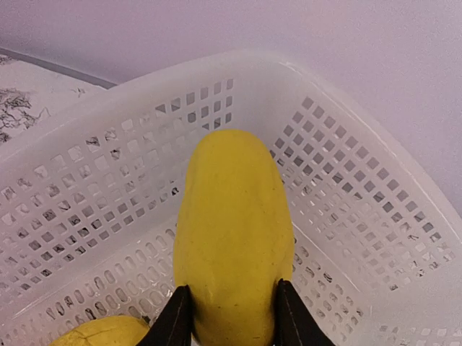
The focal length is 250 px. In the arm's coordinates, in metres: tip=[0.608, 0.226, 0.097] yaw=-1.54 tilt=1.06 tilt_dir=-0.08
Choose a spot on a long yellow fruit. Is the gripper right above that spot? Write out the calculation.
Long yellow fruit: at (234, 231)
Where the gripper would land: (227, 296)
Gap right in the image ~ -0.001 m
Gap up in the image ~ 0.021 m
Image right, in the arm's axes = (cos(yaw), sin(yaw)) = (cos(-1.54), sin(-1.54)) = (0.031, -1.000)
Image up, in the arm's axes = (-sin(yaw), cos(yaw)) = (1.000, 0.031)
Move = gap right * image right + gap up * image up = -0.001 * (0.031, -1.000) + 0.021 * (1.000, 0.031) = (0.021, 0.002) m
Goal = tip + move = (0.608, 0.226) + (0.021, 0.002) = (0.629, 0.228) m
Length of the move = sqrt(0.021**2 + 0.002**2) = 0.021 m
Lined up (within 0.02 m)? 0.021 >= 0.02, so no
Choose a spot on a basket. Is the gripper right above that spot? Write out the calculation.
Basket: at (361, 217)
Where the gripper would land: (227, 296)
Gap right in the image ~ 0.112 m
Gap up in the image ~ 0.055 m
Image right, in the arm's axes = (cos(yaw), sin(yaw)) = (cos(-1.54), sin(-1.54)) = (0.031, -1.000)
Image up, in the arm's axes = (-sin(yaw), cos(yaw)) = (1.000, 0.031)
Move = gap right * image right + gap up * image up = 0.112 * (0.031, -1.000) + 0.055 * (1.000, 0.031) = (0.058, -0.110) m
Goal = tip + move = (0.608, 0.226) + (0.058, -0.110) = (0.666, 0.116) m
Length of the move = sqrt(0.058**2 + (-0.110)**2) = 0.124 m
Lined up (within 0.02 m)? 0.124 >= 0.02, so no
